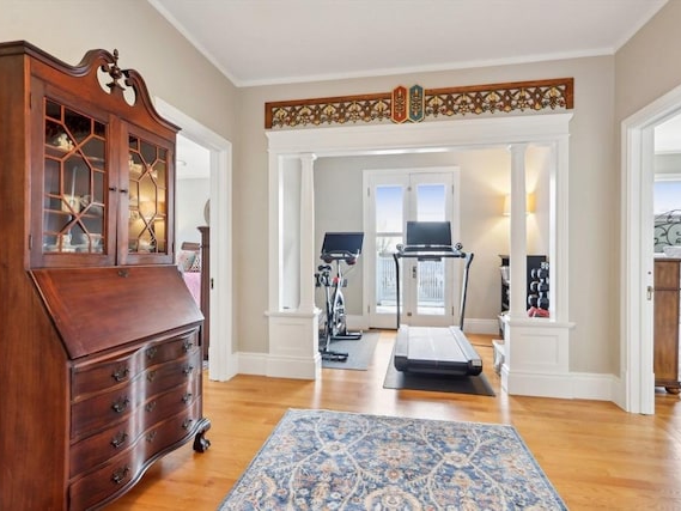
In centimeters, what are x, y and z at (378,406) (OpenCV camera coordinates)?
(30, 117, 278)

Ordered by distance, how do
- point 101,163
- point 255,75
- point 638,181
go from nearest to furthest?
point 101,163
point 638,181
point 255,75

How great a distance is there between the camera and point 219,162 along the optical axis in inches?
132

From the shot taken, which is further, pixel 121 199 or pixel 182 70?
pixel 182 70

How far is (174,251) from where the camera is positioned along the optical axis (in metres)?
2.19

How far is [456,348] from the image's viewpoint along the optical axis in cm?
359

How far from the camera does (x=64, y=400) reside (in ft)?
4.38

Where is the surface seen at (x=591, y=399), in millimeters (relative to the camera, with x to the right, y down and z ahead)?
(2082, 1189, 2921)

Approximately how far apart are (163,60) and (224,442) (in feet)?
8.56

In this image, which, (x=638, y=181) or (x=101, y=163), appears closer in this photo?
(x=101, y=163)

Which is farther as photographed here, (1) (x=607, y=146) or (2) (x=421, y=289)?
(2) (x=421, y=289)

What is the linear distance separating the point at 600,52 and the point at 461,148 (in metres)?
1.28

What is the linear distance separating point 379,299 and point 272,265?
259 cm

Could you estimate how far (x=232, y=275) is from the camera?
3.48 m

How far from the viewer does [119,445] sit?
1.56m

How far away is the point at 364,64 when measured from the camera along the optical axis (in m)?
3.16

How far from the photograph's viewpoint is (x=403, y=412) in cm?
267

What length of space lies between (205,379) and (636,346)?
11.9ft

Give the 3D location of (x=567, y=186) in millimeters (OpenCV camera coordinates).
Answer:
(1907, -582, 2962)

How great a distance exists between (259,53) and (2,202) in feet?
7.53

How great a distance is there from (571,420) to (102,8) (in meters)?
4.01

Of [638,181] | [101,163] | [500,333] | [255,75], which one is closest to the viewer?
[101,163]

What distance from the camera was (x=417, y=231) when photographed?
4573 millimetres
